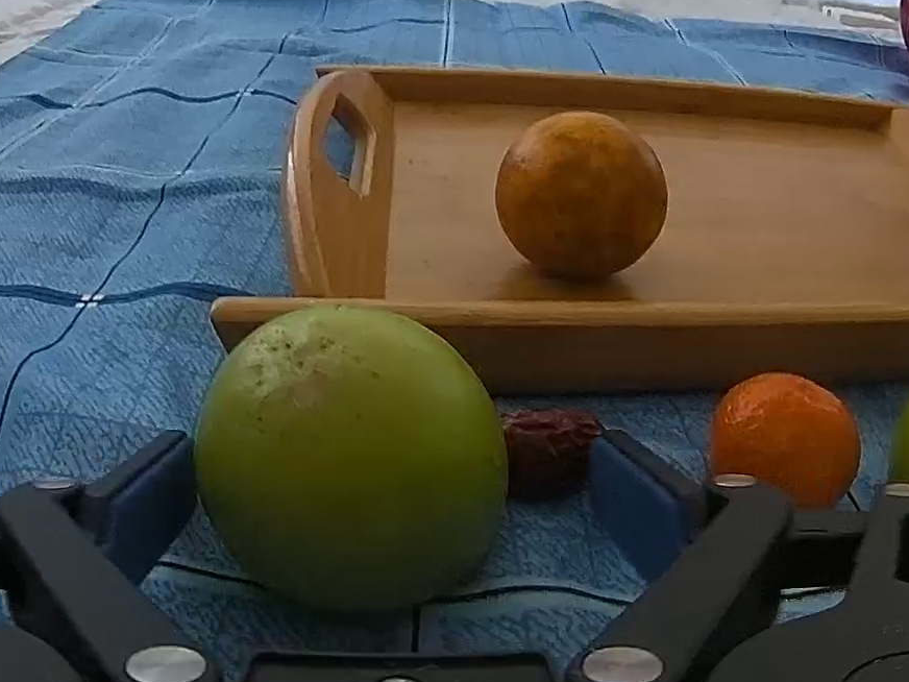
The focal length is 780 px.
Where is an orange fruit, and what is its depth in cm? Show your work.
Location: (581, 196)
Endpoints: (521, 136), (641, 257)
Apparent size = √((641 − 521)² + (257 − 136)²) = 170 px
Real size ≈ 5.1 cm
Depth = focal length × real size / apparent size = 780 × 5.1 / 170 = 23.4 cm
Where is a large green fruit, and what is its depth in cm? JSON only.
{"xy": [351, 457], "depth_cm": 12.3}
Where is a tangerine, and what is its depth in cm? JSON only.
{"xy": [784, 438], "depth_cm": 14.7}
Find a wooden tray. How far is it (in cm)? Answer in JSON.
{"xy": [800, 180], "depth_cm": 33.3}
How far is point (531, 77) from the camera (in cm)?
40.9
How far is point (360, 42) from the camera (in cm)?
55.6
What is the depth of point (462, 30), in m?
0.589
